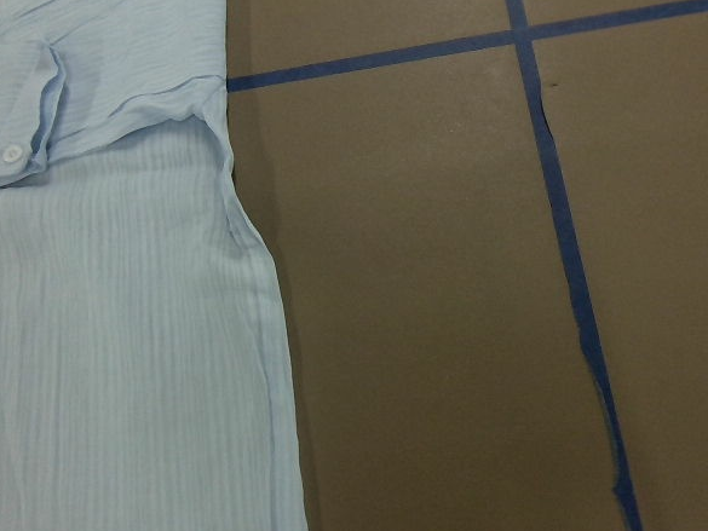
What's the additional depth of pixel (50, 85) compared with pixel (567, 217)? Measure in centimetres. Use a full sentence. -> The offset in depth of pixel (50, 85) relative to pixel (567, 217) is 7.2 centimeters.
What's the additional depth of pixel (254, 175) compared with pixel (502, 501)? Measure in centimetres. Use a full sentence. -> The offset in depth of pixel (254, 175) relative to pixel (502, 501) is 7.0 centimeters.
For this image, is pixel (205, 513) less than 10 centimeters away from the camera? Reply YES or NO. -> NO
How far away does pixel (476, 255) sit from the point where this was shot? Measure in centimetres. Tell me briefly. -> Measured from the camera, pixel (476, 255) is 29.9 centimeters away.
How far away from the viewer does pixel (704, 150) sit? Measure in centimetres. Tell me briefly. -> The image puts pixel (704, 150) at a depth of 29.8 centimeters.
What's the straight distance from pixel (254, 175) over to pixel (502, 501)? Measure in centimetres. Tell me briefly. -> From pixel (254, 175) to pixel (502, 501) it is 22.0 centimeters.
